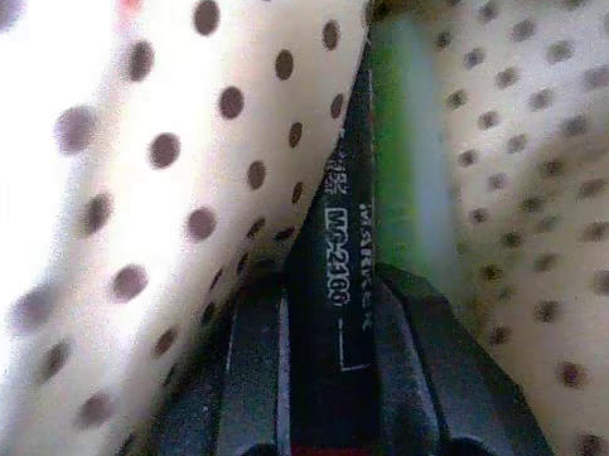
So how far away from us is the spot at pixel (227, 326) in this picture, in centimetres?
7.5 cm
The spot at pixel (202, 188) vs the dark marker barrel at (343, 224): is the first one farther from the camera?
no
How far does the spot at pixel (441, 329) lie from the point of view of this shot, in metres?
0.073 m
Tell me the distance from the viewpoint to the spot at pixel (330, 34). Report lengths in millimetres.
76 mm
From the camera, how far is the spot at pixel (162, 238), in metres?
0.062 m
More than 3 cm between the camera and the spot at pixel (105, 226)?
yes
